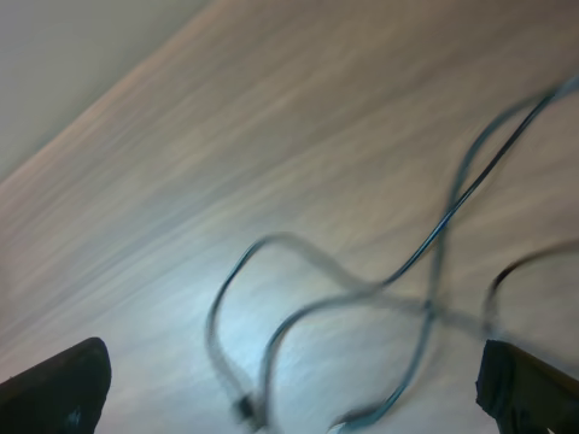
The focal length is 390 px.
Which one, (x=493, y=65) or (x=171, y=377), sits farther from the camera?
(x=171, y=377)

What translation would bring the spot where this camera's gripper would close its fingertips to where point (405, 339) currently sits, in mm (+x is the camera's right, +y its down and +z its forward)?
(79, 51, 176)

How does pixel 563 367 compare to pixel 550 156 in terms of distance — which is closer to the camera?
pixel 563 367

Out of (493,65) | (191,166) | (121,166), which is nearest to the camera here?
(493,65)

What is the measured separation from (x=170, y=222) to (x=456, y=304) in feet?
0.931

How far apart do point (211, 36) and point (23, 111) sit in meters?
0.281

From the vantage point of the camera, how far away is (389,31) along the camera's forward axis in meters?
0.322

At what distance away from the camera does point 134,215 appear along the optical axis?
0.440 meters

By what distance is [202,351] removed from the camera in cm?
35.8

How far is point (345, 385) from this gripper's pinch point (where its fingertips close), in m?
0.215

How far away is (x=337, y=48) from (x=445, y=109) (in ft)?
0.382

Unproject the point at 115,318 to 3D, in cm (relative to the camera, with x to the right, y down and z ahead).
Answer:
(-18.7, 11.0, 42.4)

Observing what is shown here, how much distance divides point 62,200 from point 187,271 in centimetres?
25.1

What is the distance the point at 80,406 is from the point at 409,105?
11.32 inches

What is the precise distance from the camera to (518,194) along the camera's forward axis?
25.2 centimetres

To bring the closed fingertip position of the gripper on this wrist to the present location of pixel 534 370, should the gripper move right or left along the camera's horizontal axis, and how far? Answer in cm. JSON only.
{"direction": "right", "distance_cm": 4.6}

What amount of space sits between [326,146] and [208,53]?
0.636ft

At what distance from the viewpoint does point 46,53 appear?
45.1 cm

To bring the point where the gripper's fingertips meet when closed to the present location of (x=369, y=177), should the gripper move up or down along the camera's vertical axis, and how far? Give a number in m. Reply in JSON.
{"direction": "up", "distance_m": 0.066}

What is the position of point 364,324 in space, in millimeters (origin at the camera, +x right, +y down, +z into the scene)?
(56, 80, 288)

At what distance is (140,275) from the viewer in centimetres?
41.7

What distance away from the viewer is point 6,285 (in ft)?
1.798

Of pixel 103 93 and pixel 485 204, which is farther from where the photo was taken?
pixel 103 93

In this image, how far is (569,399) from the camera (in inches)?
2.58

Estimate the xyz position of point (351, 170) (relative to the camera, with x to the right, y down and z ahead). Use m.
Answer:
(0.051, -0.038, 0.316)

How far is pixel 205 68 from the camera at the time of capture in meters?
0.426

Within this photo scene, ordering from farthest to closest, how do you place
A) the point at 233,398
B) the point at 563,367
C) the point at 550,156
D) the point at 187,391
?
the point at 187,391 > the point at 233,398 > the point at 550,156 > the point at 563,367
